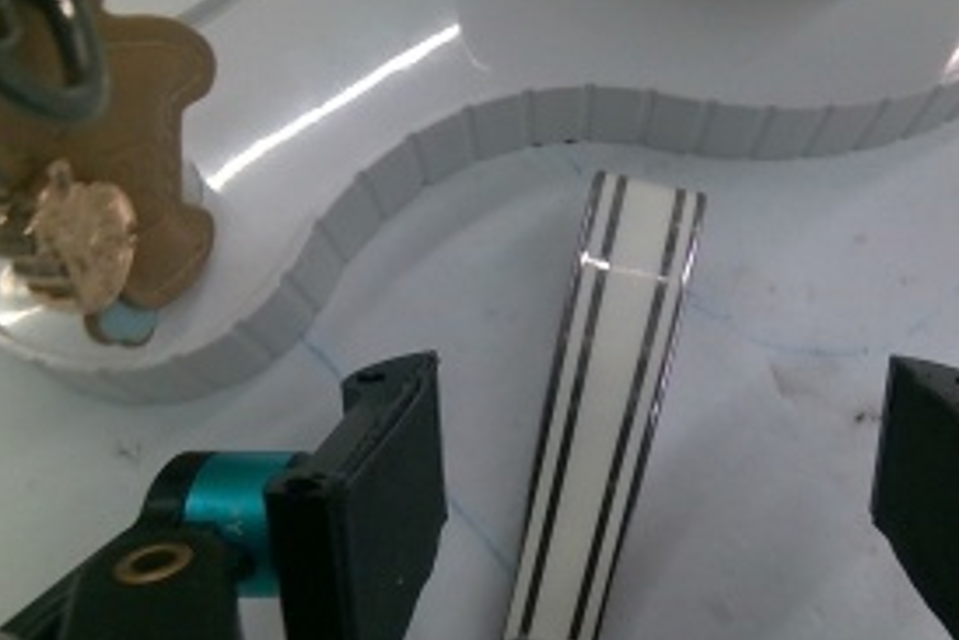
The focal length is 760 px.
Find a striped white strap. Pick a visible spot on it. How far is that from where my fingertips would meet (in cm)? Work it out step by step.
Where the fingertips would meet: at (653, 420), depth ≈ 11.4 cm
Striped white strap: at (642, 222), depth ≈ 11.3 cm
Ahead = object depth - fingertip depth = 11.3 - 11.4 = -0.1 cm
Right of the fingertips ≈ -0.2 cm
Down from the fingertips ≈ -2.9 cm
Straight-line distance = √(ahead² + right² + down²) = √((-0.1)² + (-0.2)² + (-2.9)²) = 2.9 cm
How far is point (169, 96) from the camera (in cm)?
9.5
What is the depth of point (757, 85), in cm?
12.9
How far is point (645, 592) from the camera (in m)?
0.120
